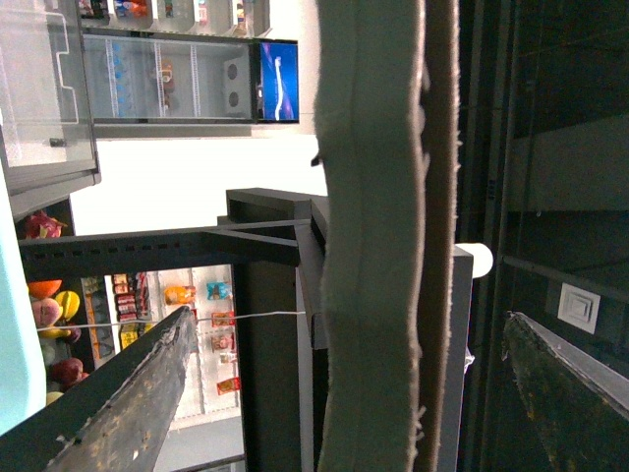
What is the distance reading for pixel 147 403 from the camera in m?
0.075

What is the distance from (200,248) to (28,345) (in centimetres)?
48.3

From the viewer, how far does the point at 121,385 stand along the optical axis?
0.069 m

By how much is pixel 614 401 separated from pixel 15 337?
23.4 cm

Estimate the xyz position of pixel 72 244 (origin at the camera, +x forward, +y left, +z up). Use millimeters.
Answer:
(601, 373, -7)

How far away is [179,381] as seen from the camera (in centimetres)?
8.8

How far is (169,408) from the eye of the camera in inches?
3.36

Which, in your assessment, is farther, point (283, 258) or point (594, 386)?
point (283, 258)

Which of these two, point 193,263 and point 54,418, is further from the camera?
point 193,263

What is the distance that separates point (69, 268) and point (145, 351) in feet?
2.096

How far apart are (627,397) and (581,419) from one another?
0.034 feet

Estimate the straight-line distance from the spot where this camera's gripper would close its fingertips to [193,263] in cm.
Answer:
64.3

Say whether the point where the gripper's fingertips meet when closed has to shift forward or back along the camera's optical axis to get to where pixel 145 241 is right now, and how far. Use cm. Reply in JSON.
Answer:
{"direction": "forward", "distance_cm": 53.7}

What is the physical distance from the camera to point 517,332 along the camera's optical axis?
0.090 metres

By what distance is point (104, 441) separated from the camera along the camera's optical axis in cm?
6.1

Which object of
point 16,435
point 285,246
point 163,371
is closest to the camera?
point 16,435

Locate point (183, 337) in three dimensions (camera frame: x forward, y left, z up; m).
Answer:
(0.087, 0.029, -0.022)

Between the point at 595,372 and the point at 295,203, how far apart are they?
79.5 centimetres

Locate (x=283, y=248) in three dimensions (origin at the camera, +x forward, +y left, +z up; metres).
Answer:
(0.558, 0.043, -0.012)

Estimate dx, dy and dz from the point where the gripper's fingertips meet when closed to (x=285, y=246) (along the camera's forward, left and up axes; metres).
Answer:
(0.453, 0.049, 0.012)

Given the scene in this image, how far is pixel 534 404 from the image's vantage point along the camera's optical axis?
0.285ft

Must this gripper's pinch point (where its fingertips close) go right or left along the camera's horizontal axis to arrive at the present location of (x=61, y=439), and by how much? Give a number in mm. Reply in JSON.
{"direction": "left", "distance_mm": 46}

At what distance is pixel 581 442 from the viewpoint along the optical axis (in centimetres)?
7.4

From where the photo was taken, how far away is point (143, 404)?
7.3 cm

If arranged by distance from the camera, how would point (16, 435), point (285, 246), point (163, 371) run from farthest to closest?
point (285, 246) → point (163, 371) → point (16, 435)

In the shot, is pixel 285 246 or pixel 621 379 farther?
pixel 285 246
